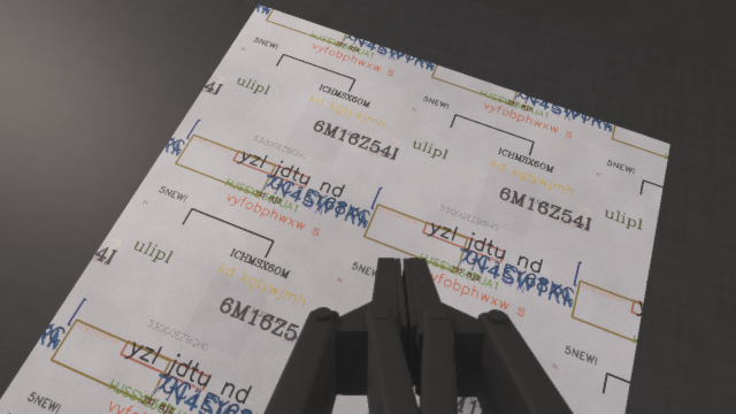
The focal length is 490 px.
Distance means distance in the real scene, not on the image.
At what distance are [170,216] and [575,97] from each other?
0.192m

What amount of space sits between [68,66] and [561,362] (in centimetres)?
25.2

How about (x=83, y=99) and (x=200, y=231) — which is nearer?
(x=200, y=231)

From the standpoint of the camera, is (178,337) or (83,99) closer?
(178,337)

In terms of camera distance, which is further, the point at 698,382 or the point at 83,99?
the point at 83,99

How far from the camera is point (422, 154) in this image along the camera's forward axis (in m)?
0.221

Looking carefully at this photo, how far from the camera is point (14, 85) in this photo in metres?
0.227

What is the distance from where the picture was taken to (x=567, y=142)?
226mm

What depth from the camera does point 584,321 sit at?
0.194 meters

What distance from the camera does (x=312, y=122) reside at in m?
0.225

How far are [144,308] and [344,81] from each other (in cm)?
13.2

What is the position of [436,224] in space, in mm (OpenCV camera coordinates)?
(29, 7, 207)

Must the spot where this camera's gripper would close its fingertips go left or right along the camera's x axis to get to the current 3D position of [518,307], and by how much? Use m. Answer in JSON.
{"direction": "right", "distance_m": 0.048}

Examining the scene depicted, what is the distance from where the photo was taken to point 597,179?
0.219 m

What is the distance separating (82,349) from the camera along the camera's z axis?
0.182 metres

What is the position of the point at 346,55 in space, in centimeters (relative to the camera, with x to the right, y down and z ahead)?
(-1.0, -7.4, 24.1)

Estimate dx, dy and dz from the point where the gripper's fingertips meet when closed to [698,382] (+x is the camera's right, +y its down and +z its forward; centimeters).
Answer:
(11.4, 4.0, 2.2)

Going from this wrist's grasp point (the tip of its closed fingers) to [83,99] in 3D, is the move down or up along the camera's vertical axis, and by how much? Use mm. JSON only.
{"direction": "up", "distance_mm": 75}

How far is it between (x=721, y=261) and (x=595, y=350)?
0.231 feet

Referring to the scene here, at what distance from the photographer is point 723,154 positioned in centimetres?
22.7

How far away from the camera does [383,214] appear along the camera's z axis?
20.8cm

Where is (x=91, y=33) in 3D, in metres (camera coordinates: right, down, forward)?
(-0.134, -0.084, 0.240)

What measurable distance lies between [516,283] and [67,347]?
173 mm

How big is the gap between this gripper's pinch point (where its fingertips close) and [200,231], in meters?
0.089
